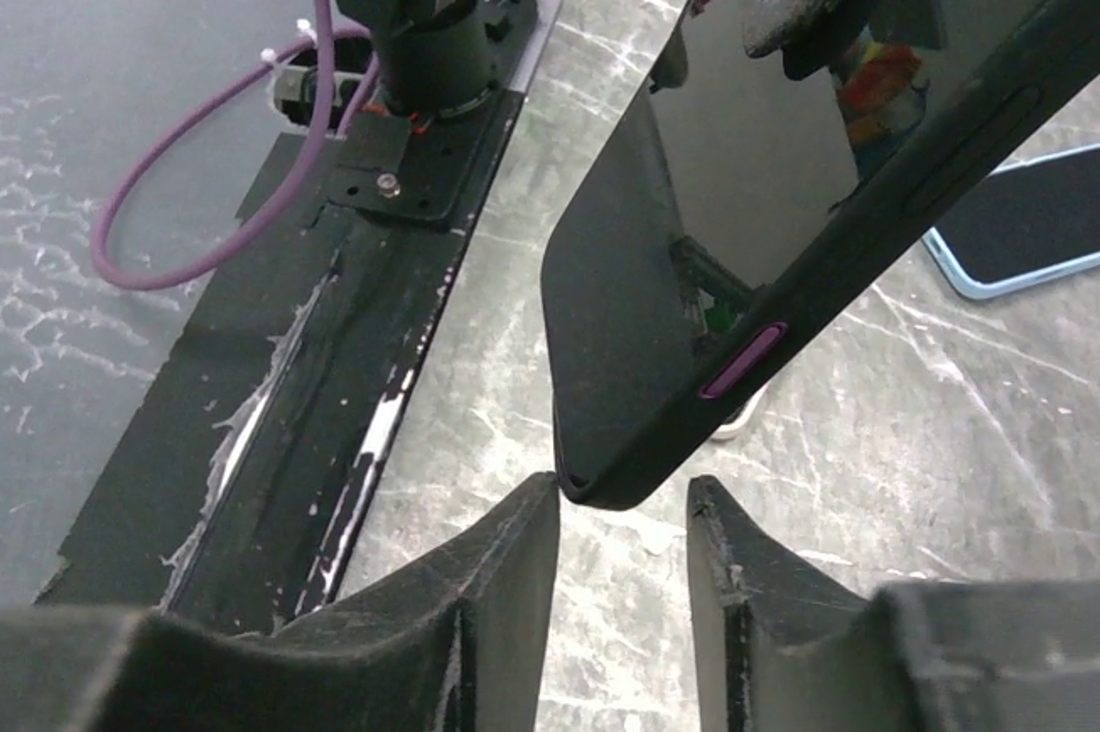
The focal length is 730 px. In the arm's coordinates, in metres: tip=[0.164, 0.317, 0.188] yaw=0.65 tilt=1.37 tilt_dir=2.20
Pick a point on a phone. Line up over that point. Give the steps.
Phone: pixel (1067, 211)
Spot straight below the gripper: (622, 493)
Gap right in the picture ≈ 0.255 m
Gap up in the picture ≈ 0.241 m
Picture right, in the arm's axes = (cos(yaw), sin(yaw)) = (cos(0.65), sin(0.65)) = (0.796, 0.605)
Picture up, in the arm's axes = (-sin(yaw), cos(yaw)) = (-0.605, 0.796)
Move = gap right * picture right + gap up * picture up = 0.255 * (0.796, 0.605) + 0.241 * (-0.605, 0.796) = (0.057, 0.346) m
New position = tip + move = (0.164, 0.317) + (0.057, 0.346) = (0.221, 0.663) m
Distance to move = sqrt(0.057^2 + 0.346^2) = 0.351 m
Lined up already (within 0.02 m)? 0.351 >= 0.02, so no
